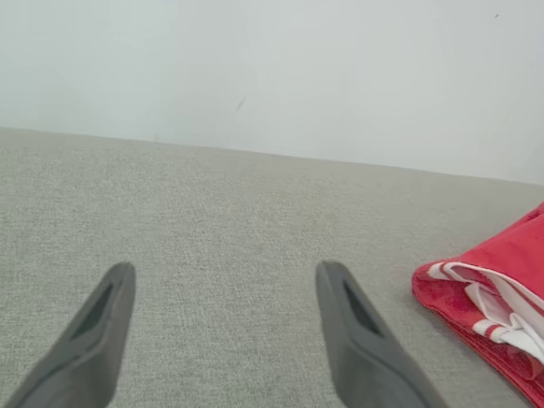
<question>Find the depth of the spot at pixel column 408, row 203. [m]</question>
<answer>around 0.432 meters</answer>
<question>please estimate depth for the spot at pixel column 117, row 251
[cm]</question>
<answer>around 25.0 centimeters</answer>
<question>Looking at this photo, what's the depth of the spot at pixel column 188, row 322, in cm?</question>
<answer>around 21.7 centimeters</answer>
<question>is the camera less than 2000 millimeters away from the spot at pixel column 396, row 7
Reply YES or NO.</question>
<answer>YES</answer>
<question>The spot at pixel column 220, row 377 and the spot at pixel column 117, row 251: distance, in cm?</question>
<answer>around 10.0 centimeters</answer>
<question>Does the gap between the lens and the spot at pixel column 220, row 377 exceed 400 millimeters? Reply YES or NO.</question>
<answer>NO</answer>
